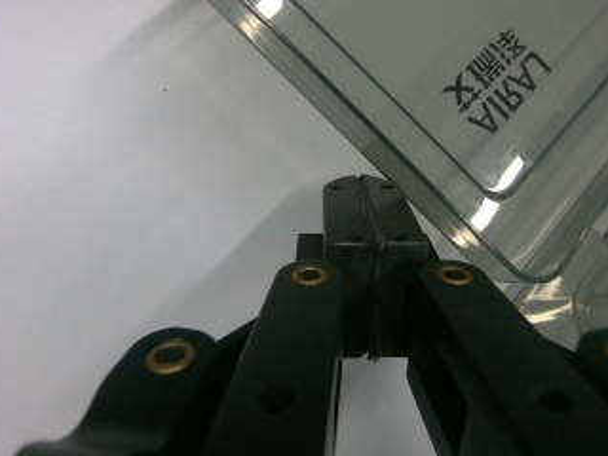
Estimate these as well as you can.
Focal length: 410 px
- Which one is deeper in the image, the point at (56, 107) or the point at (346, 255)?
- The point at (56, 107).
- dist the point at (63, 240) to the point at (346, 255), in cm?
- 7.0 cm.
- camera distance: the point at (553, 369) less than the point at (63, 240)? Answer yes or no.
- Yes.
- What's the distance from my viewpoint to the point at (128, 208), in cm?
- 10.6 cm.
- Work out how far the point at (181, 177) is from the camera's viewpoint. [cm]
- 10.8 cm.
- Find the depth of the point at (95, 183). [cm]
- 10.7 cm.
